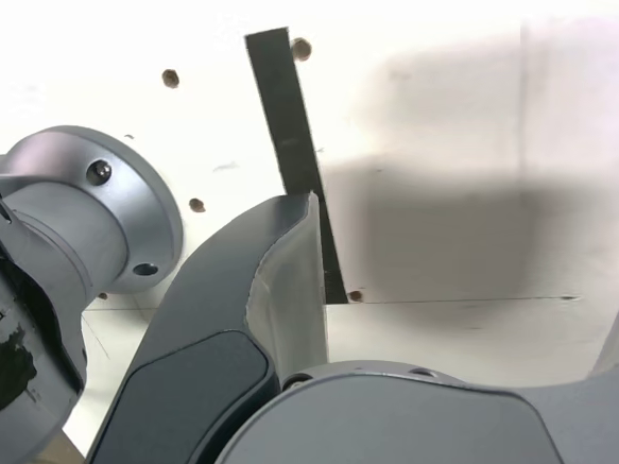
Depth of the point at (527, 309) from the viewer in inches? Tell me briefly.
Depth: 8.8 inches.
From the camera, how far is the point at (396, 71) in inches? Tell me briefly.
That's 6.9 inches.
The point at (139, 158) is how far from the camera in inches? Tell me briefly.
8.5 inches.
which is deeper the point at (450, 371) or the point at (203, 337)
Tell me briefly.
The point at (450, 371) sits farther back.
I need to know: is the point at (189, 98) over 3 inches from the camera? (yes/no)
yes
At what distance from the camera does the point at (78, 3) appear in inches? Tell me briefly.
Close to 7.3 inches.
